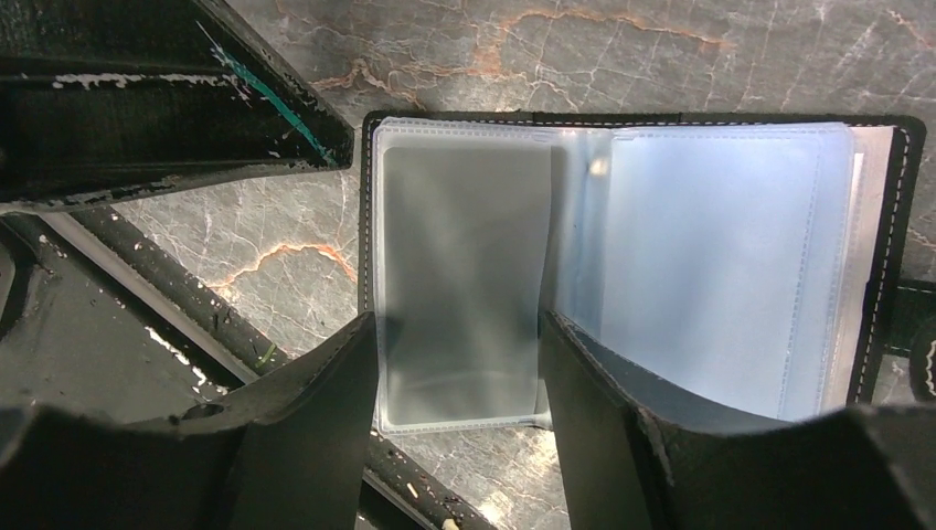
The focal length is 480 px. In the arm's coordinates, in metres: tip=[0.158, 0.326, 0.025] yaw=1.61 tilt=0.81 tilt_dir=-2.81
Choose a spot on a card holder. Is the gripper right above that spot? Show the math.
Card holder: at (687, 232)
Where the gripper would land: (462, 321)
Error right in the picture ≈ 0.065 m
Error up in the picture ≈ 0.028 m
Picture right, in the arm's axes = (cos(yaw), sin(yaw)) = (cos(1.61), sin(1.61)) = (-0.039, 0.999)
Picture up, in the arm's axes = (-sin(yaw), cos(yaw)) = (-0.999, -0.039)
Move = error right × picture right + error up × picture up = 0.065 × (-0.039, 0.999) + 0.028 × (-0.999, -0.039) = (-0.031, 0.064) m
New position = tip + move = (0.158, 0.326) + (-0.031, 0.064) = (0.127, 0.390) m
Distance to move = √((-0.031)² + 0.064²) = 0.071 m
Lined up (within 0.02 m)? 0.071 ≥ 0.02, so no
